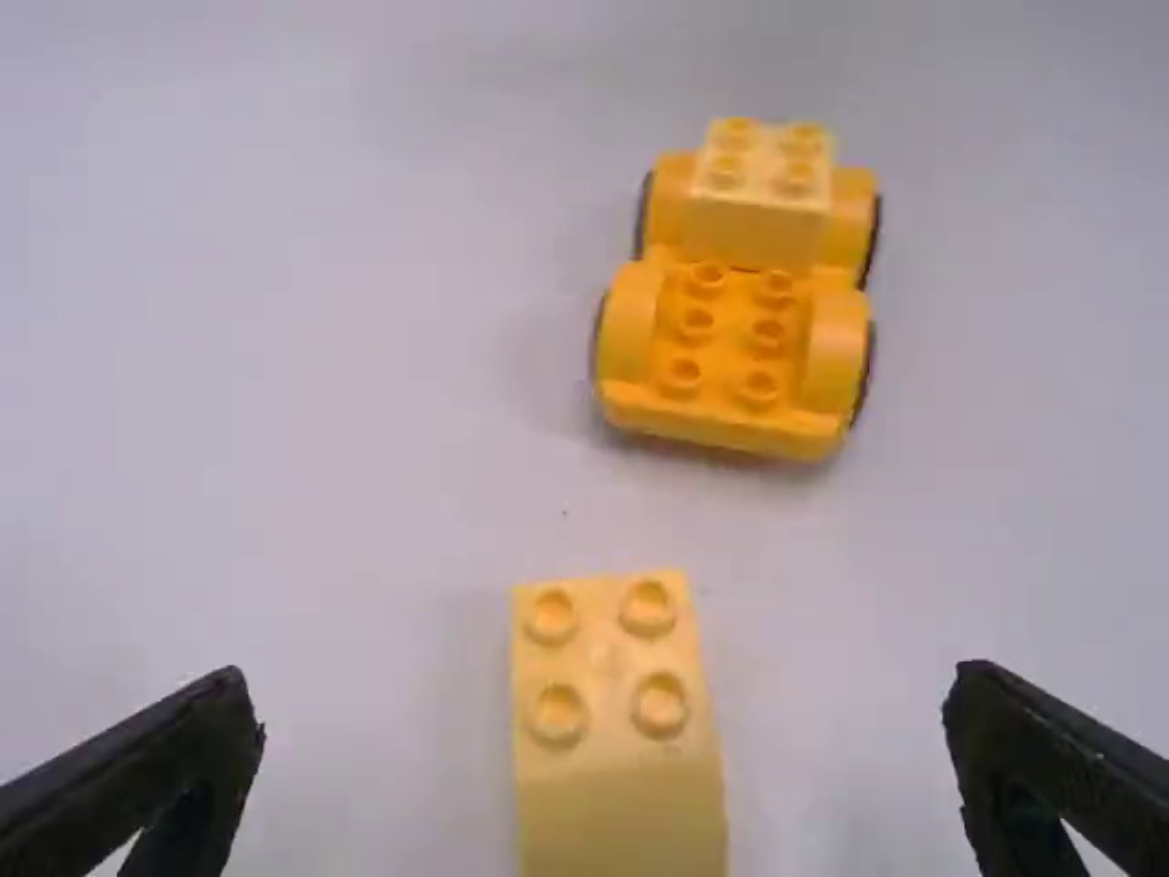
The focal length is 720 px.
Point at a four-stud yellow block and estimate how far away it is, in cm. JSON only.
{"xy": [618, 768], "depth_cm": 10.7}
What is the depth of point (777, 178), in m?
0.16
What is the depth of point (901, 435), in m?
0.17
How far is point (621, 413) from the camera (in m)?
0.16
